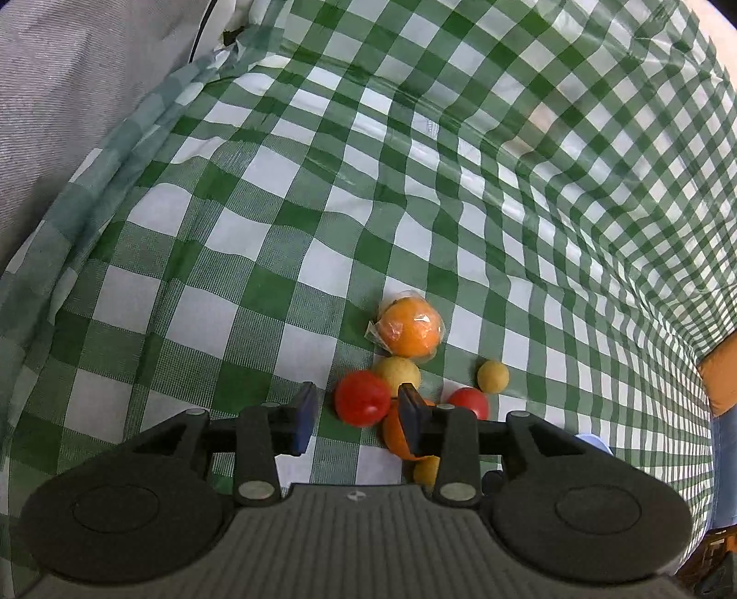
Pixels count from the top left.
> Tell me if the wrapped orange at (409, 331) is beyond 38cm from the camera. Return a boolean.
false
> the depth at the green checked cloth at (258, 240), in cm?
20.0cm
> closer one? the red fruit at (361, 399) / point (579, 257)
the red fruit at (361, 399)
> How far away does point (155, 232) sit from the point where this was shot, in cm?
16.8cm
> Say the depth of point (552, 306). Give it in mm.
328mm
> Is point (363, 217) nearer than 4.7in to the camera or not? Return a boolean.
false
